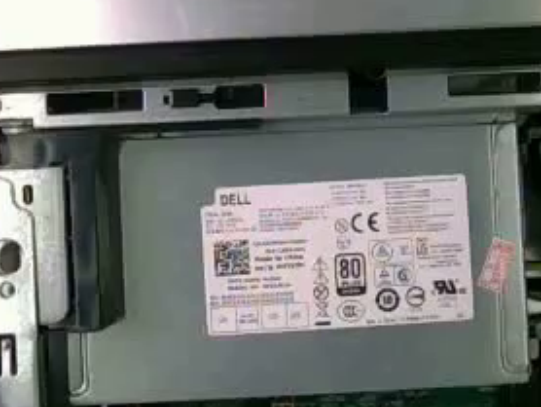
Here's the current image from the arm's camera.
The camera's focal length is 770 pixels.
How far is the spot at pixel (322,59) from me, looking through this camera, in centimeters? 20.9 cm.
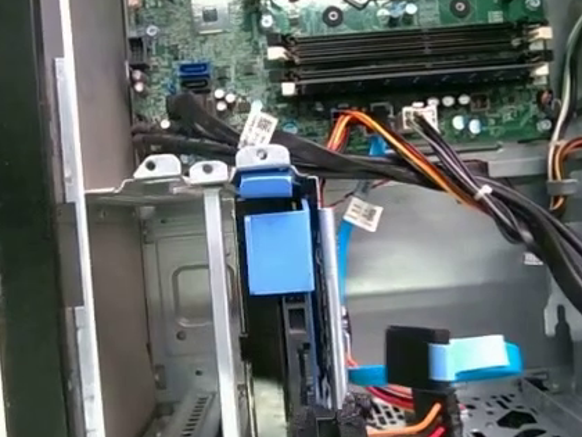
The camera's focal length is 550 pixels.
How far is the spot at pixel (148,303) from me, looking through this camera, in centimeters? 33.0 cm.
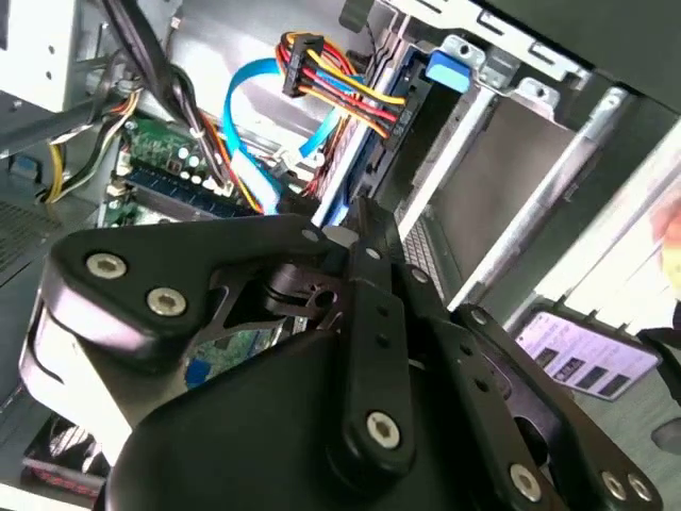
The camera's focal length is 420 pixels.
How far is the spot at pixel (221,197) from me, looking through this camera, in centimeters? 33.2 cm.
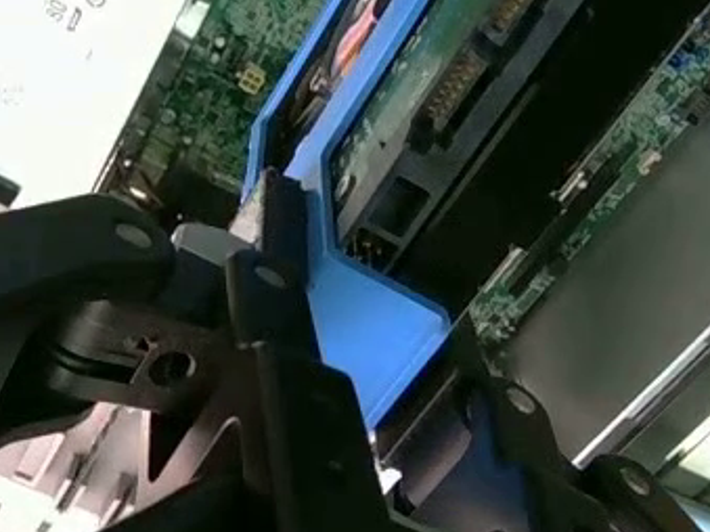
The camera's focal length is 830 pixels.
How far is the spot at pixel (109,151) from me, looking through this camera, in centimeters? 29.7 cm.
